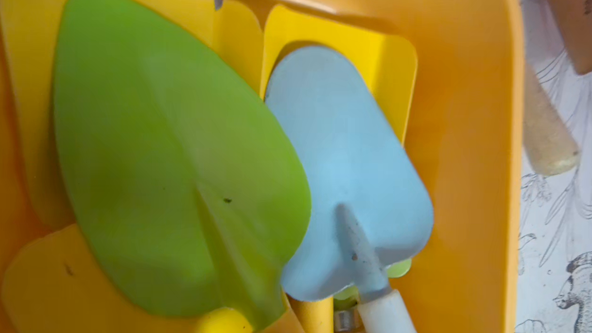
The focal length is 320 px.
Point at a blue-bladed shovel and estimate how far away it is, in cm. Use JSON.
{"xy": [346, 172], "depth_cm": 12.6}
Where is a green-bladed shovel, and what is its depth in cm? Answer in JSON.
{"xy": [174, 161], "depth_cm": 10.2}
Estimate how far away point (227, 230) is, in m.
0.11
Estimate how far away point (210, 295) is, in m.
0.11
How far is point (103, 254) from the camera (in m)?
0.10
